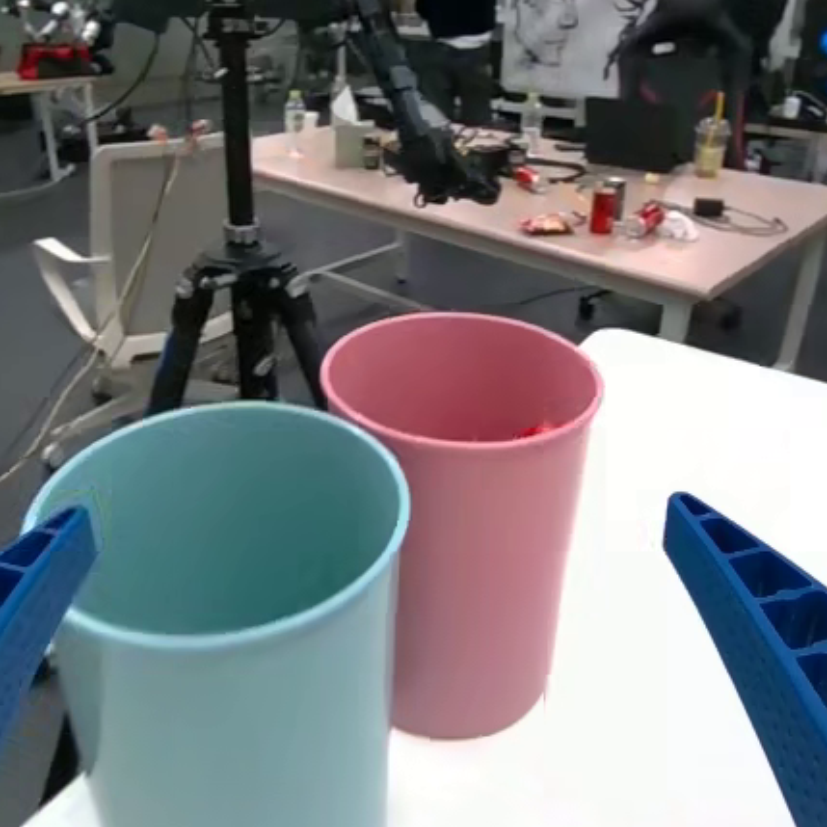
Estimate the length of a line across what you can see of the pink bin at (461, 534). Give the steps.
Physical size ≈ 26.2 cm
Opposite edges: (447, 312), (530, 709)
Apparent size = √((530 − 447)² + (709 − 312)²) = 406 px
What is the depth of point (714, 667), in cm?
51.6
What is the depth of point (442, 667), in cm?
44.1
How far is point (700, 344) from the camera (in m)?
2.89
